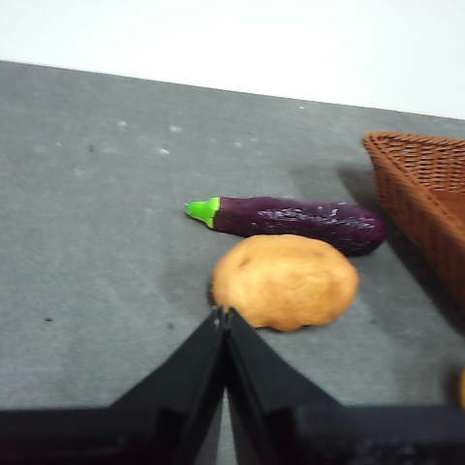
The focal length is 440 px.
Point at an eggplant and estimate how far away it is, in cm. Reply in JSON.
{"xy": [295, 216], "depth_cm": 36.4}
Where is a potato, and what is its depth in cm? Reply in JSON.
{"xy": [285, 281], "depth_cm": 26.5}
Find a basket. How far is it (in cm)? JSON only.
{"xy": [459, 233], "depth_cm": 32.0}
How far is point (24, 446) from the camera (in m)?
0.052
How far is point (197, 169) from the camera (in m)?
0.472
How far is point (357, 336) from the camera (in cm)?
30.5
